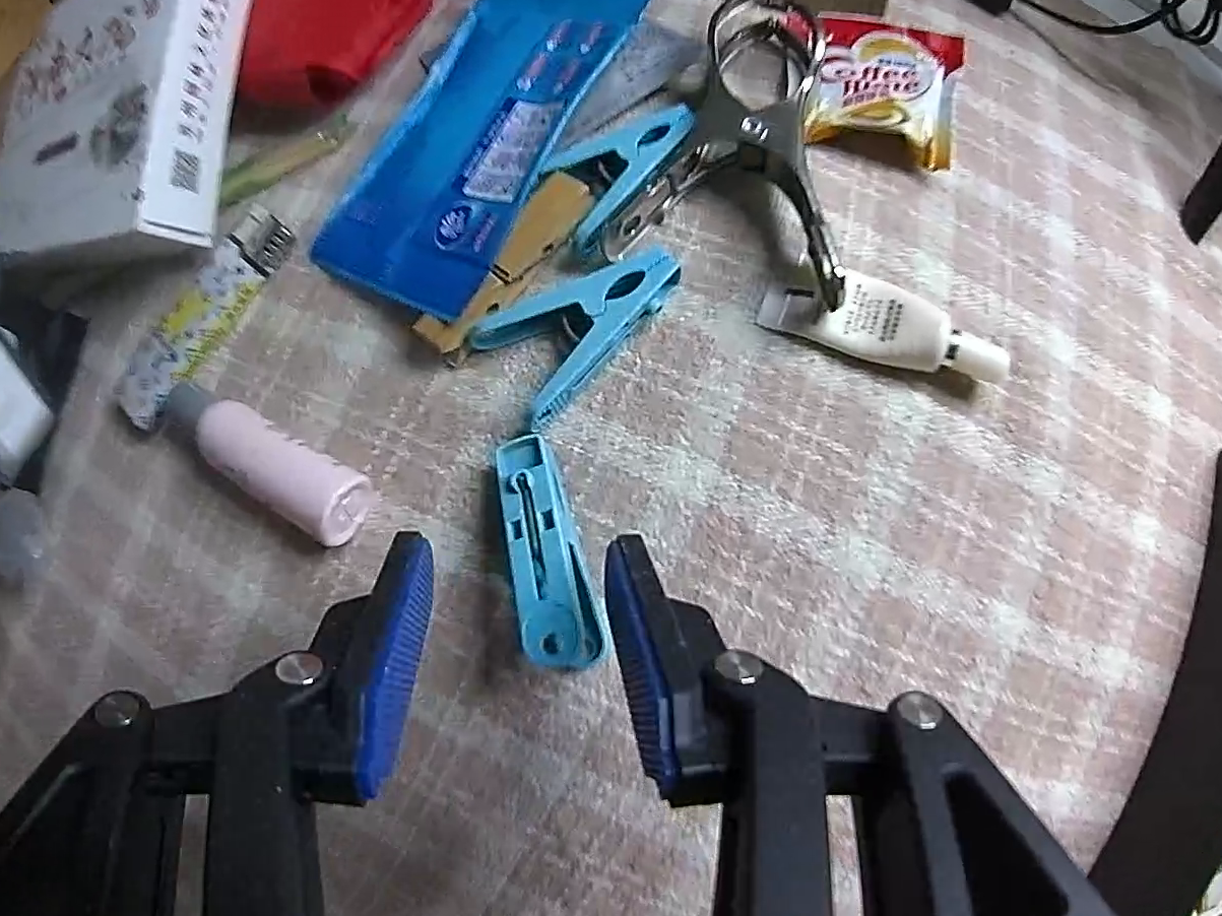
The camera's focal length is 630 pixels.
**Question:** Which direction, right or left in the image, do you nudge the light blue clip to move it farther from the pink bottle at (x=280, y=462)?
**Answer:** Right.

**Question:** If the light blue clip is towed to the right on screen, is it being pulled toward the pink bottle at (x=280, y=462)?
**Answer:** No.

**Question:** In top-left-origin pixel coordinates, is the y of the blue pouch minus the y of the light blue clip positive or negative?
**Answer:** Negative.

